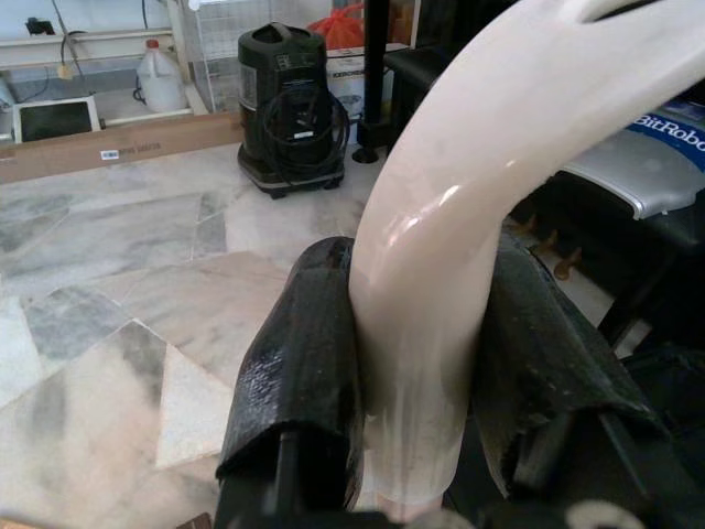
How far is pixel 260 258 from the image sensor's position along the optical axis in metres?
1.125

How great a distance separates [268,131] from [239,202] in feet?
0.775

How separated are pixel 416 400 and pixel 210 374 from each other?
2.904 ft

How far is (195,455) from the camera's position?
773mm

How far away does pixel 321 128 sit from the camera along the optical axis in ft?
3.955

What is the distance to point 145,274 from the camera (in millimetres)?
1073

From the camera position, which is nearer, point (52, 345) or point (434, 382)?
point (434, 382)

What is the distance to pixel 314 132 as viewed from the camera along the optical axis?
120.5 cm

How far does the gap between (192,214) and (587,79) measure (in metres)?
1.272

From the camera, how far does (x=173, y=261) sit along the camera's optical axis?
43.70 inches

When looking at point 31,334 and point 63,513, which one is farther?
point 31,334

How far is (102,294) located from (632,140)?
1.072 m

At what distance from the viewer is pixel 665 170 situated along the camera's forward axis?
0.556 meters

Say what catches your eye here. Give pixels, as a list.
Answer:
- dustpan handle [473, 198]

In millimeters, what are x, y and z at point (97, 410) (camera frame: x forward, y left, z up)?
(825, 473, -280)

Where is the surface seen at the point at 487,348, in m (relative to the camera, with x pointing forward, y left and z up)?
(0.066, -0.020, -0.013)

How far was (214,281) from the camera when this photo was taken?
1064 mm

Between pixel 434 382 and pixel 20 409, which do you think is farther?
pixel 20 409
